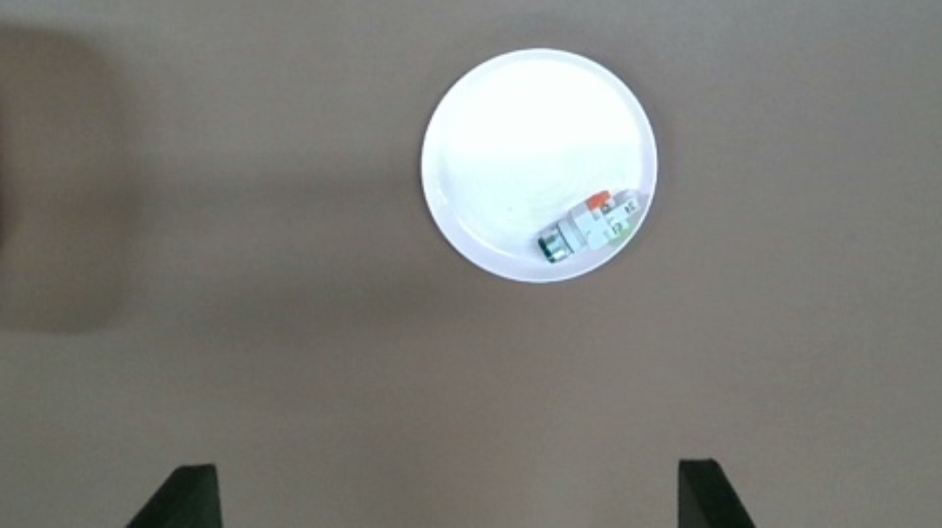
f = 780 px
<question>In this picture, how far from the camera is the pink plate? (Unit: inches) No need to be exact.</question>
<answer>It's about 24 inches away.</answer>
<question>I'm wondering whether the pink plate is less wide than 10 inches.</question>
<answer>yes</answer>
